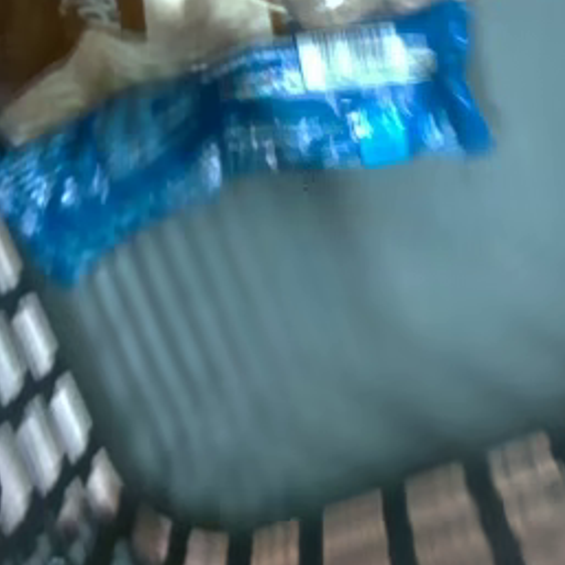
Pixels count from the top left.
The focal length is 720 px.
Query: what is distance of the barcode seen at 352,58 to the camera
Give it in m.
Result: Depth: 0.268 m.
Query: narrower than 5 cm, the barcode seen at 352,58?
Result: yes
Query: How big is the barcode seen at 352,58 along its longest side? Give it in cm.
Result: Probably 4.1 cm.
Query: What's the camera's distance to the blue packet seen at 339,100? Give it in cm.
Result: 27.3 cm.
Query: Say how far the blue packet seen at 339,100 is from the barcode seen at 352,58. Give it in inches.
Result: Close to 0.6 in.
